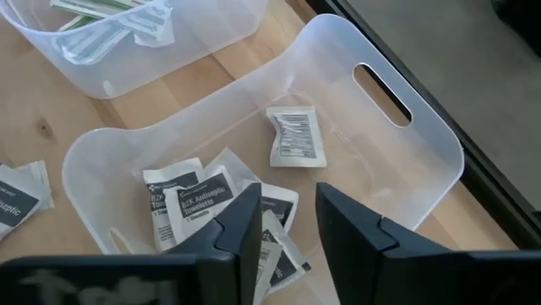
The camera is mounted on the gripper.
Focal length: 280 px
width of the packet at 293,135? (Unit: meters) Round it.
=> approx. 0.04 meters
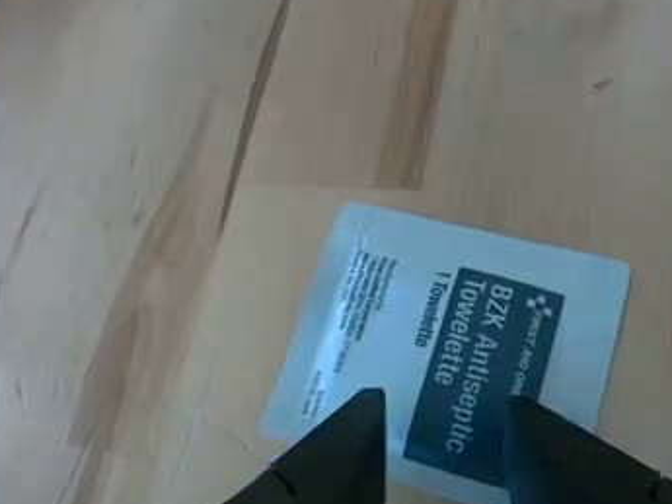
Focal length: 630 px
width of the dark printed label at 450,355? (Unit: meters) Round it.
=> approx. 0.02 meters
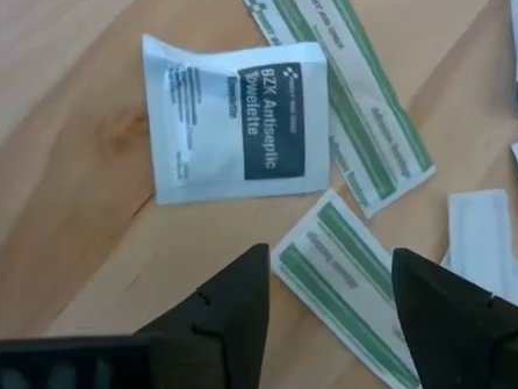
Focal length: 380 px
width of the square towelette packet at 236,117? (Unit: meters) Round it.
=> approx. 0.06 meters
